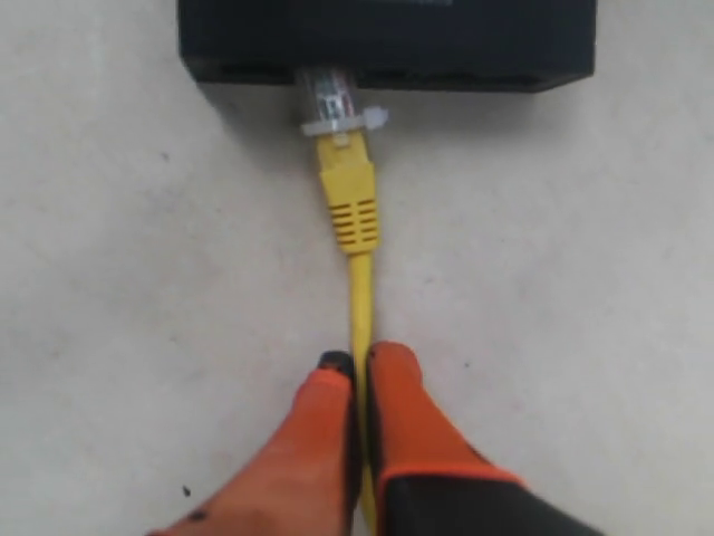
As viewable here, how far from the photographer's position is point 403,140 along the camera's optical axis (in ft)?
0.435

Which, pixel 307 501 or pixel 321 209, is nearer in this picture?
pixel 307 501

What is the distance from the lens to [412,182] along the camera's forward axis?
5.27 inches

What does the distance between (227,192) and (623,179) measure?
0.101 metres

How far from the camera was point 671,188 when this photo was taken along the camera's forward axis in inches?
5.77

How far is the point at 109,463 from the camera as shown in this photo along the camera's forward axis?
127mm

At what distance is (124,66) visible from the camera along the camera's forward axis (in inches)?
4.73

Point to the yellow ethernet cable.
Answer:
[348, 201]

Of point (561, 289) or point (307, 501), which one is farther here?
point (561, 289)

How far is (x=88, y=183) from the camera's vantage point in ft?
0.397

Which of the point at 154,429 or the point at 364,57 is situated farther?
the point at 154,429

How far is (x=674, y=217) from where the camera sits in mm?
147

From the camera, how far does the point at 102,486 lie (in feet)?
0.417

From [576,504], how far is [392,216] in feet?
0.305

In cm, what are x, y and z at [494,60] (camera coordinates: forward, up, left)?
(11.1, 3.7, -2.8)

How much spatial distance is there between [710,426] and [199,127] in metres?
0.157

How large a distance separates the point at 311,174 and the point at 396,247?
0.089 ft

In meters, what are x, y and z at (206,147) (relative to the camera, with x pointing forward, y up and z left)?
(0.125, 0.022, 0.034)
